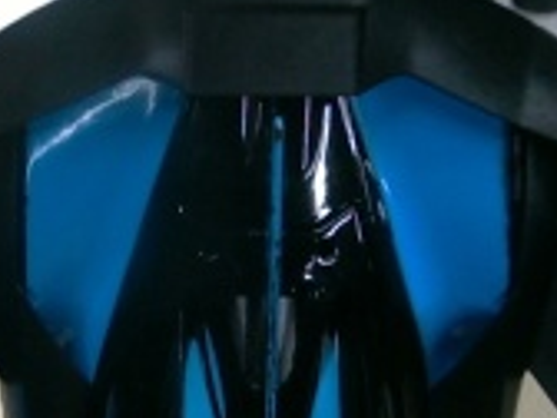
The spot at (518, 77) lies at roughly 7.5 centimeters from the camera.
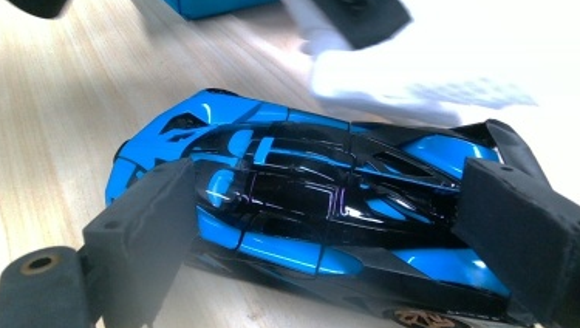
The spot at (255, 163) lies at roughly 10.6 centimeters from the camera.
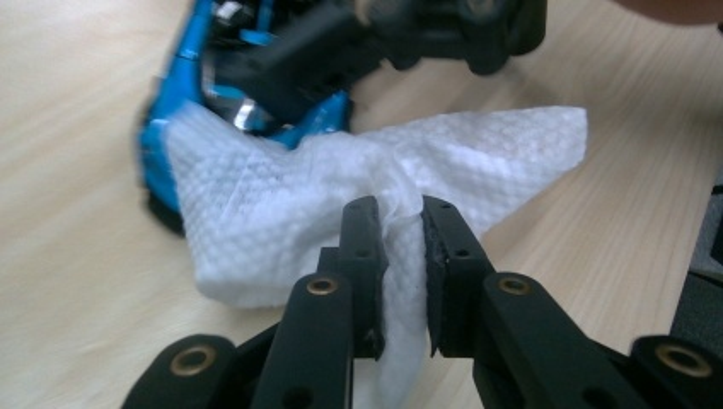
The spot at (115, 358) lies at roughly 10.5 centimeters from the camera.
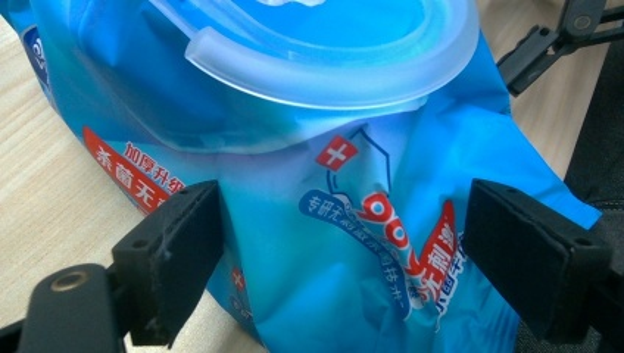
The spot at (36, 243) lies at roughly 12.5 centimeters from the camera.
